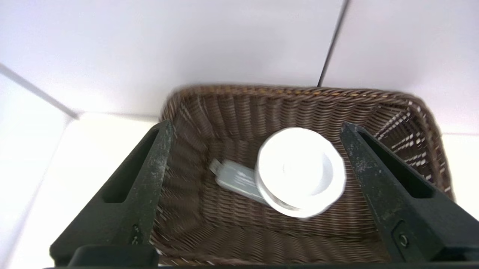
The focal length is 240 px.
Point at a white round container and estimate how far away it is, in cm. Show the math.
Position in the image: (300, 164)
Opposite edges: (266, 140), (331, 204)
Size in pixels = √((331 − 266)² + (204 − 140)²) = 91 px
Physical size ≈ 10.7 cm
Distance = focal length × physical size / size in pixels = 240 × 10.7 / 91 = 28.2 cm
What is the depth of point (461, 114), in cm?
30.4
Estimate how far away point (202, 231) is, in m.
0.292
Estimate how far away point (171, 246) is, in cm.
23.6
